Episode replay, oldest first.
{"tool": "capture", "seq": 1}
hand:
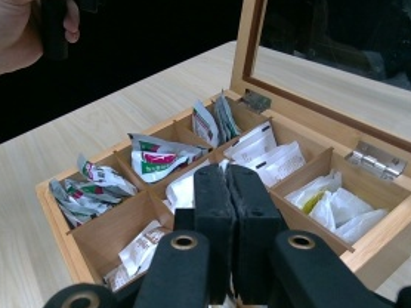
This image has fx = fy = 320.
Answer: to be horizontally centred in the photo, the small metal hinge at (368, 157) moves left.
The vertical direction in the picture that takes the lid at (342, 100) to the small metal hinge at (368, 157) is down.
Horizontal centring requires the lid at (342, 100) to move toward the left.
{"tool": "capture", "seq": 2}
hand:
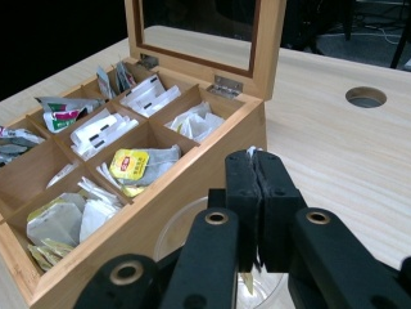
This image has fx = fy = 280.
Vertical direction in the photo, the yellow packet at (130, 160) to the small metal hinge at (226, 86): up.
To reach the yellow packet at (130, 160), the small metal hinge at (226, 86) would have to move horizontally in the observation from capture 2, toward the left.
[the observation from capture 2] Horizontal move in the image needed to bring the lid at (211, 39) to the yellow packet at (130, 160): left.
